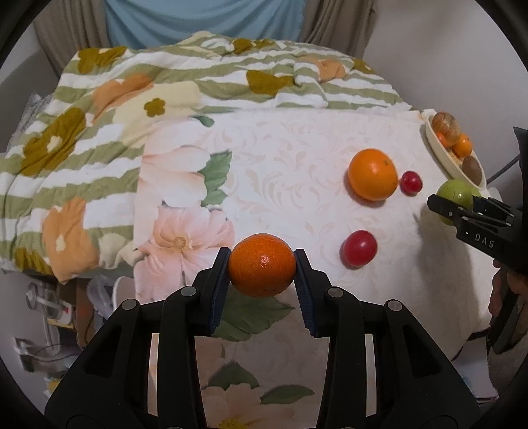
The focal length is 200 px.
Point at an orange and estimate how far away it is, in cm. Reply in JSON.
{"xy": [261, 265], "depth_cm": 9.4}
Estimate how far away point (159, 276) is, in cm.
14.5
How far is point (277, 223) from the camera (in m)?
0.18
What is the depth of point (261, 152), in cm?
22.1
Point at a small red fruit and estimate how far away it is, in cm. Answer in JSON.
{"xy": [360, 247], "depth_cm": 15.2}
